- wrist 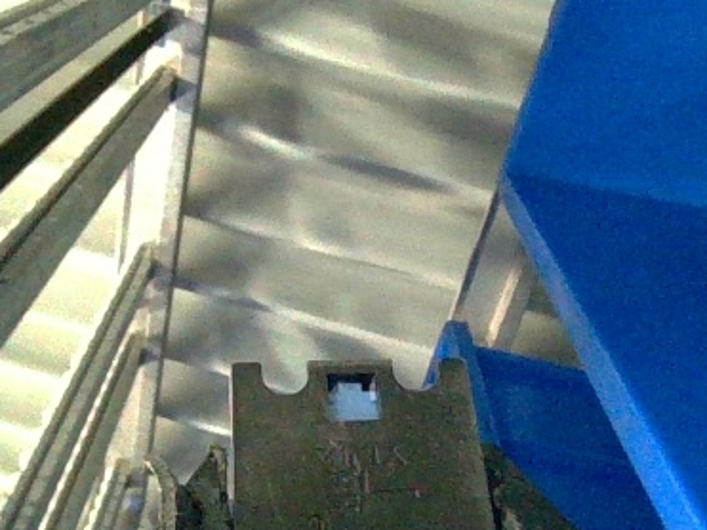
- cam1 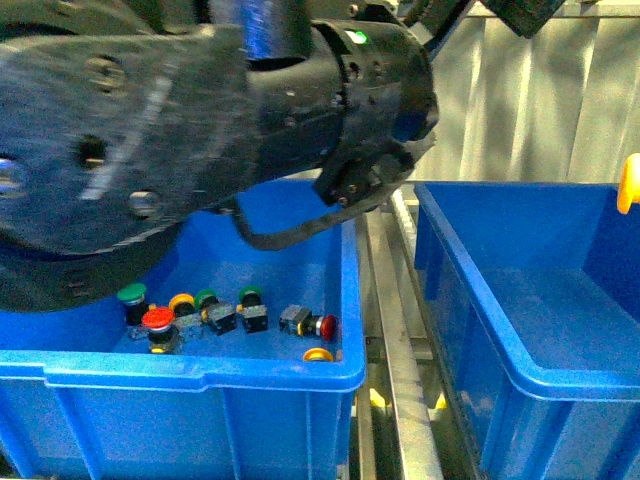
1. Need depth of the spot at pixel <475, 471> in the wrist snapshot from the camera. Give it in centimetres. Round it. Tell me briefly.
Around 9 cm.
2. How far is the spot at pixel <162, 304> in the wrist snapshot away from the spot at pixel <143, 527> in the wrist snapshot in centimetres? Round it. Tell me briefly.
About 48 cm apart.
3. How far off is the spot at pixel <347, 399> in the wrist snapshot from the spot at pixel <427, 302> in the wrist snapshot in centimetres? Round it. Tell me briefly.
I'd say 104 cm.
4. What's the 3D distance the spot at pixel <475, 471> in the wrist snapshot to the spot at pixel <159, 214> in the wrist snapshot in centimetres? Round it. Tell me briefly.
About 100 cm.
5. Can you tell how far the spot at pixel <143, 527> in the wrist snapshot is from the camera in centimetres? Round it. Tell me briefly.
It's about 133 cm away.
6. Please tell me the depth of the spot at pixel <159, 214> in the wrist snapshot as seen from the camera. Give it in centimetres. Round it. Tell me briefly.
104 cm, roughly.
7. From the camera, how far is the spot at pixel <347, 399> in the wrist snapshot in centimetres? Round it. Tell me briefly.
About 9 cm.
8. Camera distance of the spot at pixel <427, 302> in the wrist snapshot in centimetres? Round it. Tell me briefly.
It's about 112 cm away.
